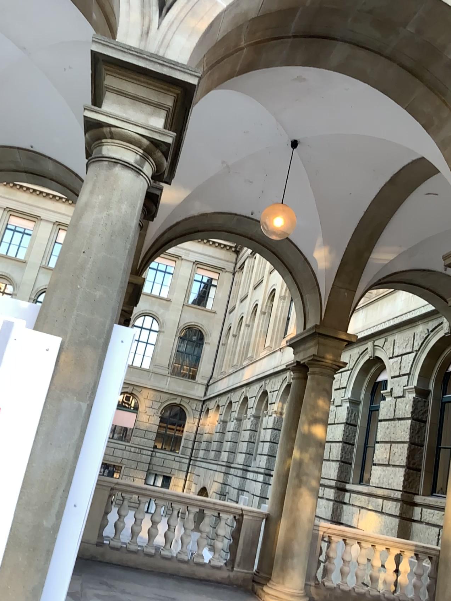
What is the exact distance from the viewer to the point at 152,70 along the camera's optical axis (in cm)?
316

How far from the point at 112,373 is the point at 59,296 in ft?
1.85

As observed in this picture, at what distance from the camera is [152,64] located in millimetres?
3158

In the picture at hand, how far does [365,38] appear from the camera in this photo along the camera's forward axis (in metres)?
4.45

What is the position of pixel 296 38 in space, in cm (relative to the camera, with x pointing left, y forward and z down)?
(-55, 445, -206)

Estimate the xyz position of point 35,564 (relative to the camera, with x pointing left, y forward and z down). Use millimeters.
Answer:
(903, 2691, 1257)

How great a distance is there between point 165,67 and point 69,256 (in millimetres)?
1186

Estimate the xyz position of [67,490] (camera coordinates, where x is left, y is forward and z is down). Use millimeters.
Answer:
(824, 2954, 991)

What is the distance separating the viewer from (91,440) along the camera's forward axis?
296cm

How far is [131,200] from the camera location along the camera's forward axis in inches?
123

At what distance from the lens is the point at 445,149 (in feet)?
15.8

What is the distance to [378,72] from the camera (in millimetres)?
4705

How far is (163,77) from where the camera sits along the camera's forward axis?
320cm

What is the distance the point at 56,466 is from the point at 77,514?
0.52 m

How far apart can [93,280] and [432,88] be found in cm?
324

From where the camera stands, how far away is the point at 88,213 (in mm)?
3055
